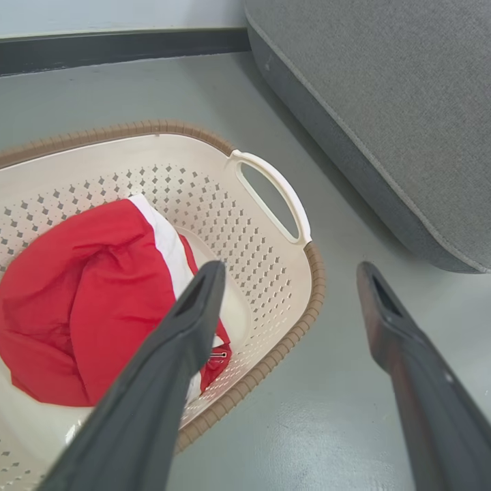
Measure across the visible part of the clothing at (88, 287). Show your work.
Actual span ≈ 19.4 cm
Endpoints: (13, 384), (151, 208)
Apparent span = sqrt((151 - 13)^2 + (384 - 208)^2) = 224 px
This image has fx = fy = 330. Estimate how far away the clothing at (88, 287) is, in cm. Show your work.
Distance from the camera = focal length * actual span / apparent span = 330 * 19.4 / 224 = 28.6 cm
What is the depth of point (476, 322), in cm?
55.3
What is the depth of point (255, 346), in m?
0.318
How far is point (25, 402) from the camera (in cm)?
26.8
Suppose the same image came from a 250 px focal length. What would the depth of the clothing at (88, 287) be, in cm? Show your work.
Distance from the camera = focal length * actual span / apparent span = 250 * 19.4 / 224 = 21.7 cm
